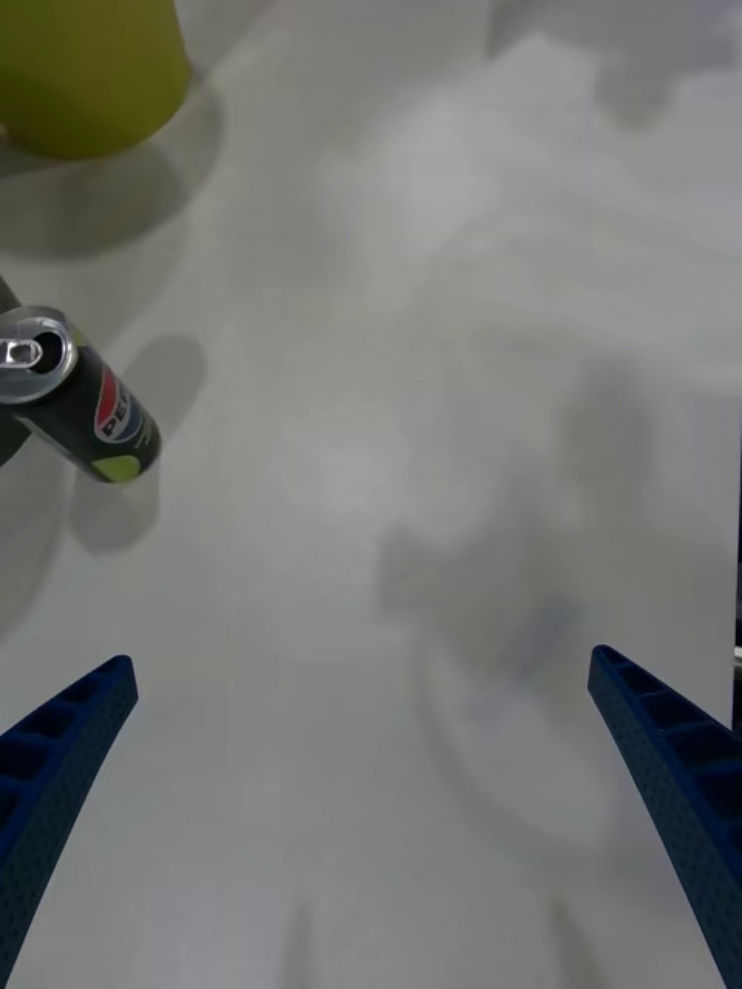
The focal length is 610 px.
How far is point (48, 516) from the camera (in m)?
0.365
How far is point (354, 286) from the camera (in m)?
0.408
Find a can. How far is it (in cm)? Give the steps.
Position in the image: (65, 393)
Opposite edges: (29, 429), (105, 365)
Size in the image = sqrt((105 - 29)^2 + (429 - 365)^2) = 99 px
Physical size: about 4.8 cm
Distance = focal length * physical size / size in the image = 610 * 4.8 / 99 = 29.6 cm
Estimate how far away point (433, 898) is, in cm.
28.5
